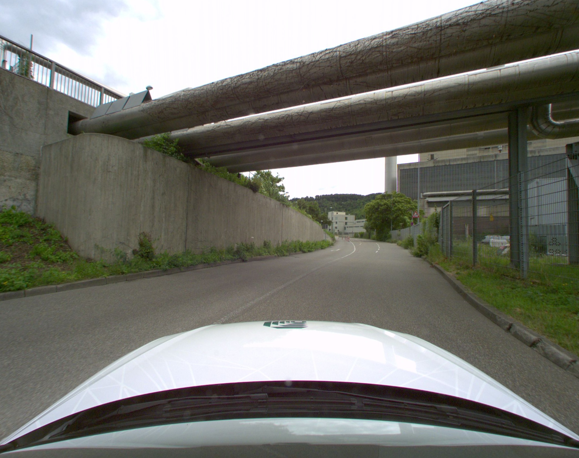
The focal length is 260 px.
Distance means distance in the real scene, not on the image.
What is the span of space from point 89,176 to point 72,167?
94cm

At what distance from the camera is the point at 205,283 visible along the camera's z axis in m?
6.94

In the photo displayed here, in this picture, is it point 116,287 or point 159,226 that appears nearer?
point 116,287

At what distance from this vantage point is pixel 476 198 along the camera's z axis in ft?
28.5

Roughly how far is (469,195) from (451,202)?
199 cm

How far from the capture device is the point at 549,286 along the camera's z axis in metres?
5.30

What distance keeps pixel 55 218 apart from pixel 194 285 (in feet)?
20.4

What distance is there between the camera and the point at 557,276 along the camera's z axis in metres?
5.58

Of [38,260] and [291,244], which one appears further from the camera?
[291,244]

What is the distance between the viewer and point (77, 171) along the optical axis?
806 centimetres

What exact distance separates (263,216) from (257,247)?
2.31 meters

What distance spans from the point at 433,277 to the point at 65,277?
10.1 metres

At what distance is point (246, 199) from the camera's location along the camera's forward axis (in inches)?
601

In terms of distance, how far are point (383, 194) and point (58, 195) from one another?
2572 inches

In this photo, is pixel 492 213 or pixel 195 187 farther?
pixel 195 187

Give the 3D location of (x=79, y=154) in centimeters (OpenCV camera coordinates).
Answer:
(-670, -233, 807)

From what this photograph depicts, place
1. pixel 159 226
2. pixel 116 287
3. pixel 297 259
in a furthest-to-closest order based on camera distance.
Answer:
pixel 297 259, pixel 159 226, pixel 116 287

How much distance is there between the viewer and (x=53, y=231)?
8286 millimetres

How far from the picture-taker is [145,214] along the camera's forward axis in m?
9.16

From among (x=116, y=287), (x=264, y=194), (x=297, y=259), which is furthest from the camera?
(x=264, y=194)

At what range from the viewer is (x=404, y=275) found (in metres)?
8.68

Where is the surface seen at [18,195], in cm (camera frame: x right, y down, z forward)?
(-960, -118, 892)

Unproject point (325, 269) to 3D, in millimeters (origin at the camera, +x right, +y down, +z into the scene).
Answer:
(1283, 1455, 9741)
